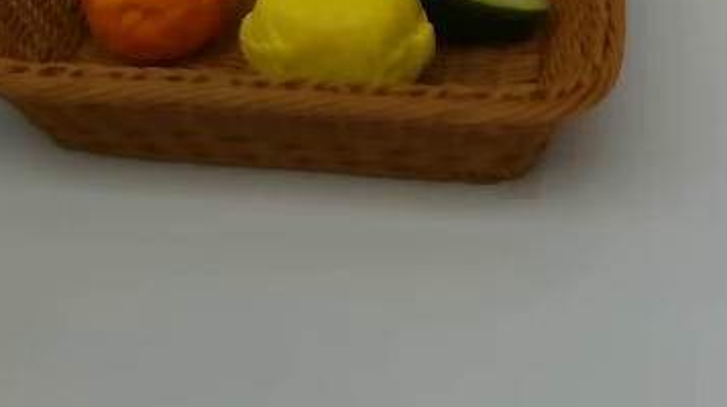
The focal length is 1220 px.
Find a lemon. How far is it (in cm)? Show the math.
Position in the image: (343, 21)
Endpoints: (245, 20), (426, 20)
Size in pixels = 426 - 245 = 181 px
True size ≈ 8.1 cm
Depth = focal length * true size / size in pixels = 1220 * 8.1 / 181 = 54.6 cm
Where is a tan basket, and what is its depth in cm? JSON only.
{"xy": [483, 112], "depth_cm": 48.7}
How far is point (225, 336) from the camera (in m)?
0.50
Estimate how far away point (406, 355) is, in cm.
48.7
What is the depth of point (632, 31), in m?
0.63
